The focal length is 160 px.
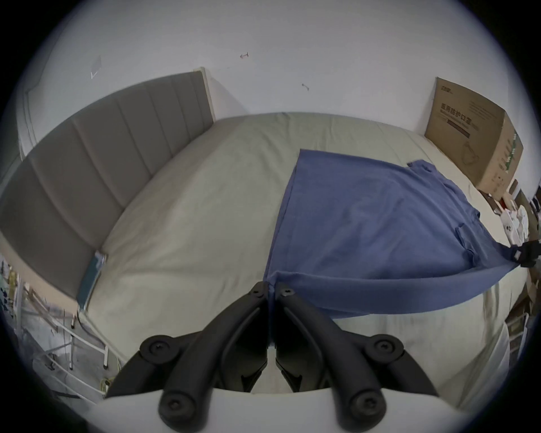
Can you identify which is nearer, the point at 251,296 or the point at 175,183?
the point at 251,296

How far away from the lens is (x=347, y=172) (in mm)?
325

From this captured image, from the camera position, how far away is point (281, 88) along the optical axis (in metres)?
0.733

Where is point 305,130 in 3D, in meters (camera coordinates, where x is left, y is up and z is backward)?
(-0.142, 0.358, -0.588)

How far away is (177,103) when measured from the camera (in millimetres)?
506

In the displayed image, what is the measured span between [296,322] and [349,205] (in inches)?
9.41

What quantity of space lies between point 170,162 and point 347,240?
63.7 cm

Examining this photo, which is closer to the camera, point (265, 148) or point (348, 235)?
point (348, 235)

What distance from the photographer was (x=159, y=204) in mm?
353

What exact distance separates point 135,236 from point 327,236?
40.5cm

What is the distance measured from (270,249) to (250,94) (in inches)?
37.83

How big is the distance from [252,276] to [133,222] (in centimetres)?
35.3

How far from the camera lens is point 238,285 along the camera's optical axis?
0.210m

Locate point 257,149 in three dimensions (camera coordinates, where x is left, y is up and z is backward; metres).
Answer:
(0.042, 0.217, -0.483)

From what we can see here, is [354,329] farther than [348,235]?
No

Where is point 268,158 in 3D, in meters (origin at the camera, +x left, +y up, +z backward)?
(0.007, 0.165, -0.435)

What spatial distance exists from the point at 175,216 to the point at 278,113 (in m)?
0.819

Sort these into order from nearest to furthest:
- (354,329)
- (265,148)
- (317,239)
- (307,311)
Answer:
1. (307,311)
2. (354,329)
3. (317,239)
4. (265,148)

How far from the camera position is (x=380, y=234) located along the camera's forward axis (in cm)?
20.9

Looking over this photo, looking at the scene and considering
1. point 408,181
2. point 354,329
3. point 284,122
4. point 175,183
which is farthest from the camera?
point 284,122

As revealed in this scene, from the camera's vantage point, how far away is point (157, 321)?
6.64 inches

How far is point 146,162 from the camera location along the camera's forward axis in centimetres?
43.1

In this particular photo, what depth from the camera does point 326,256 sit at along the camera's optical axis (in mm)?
210
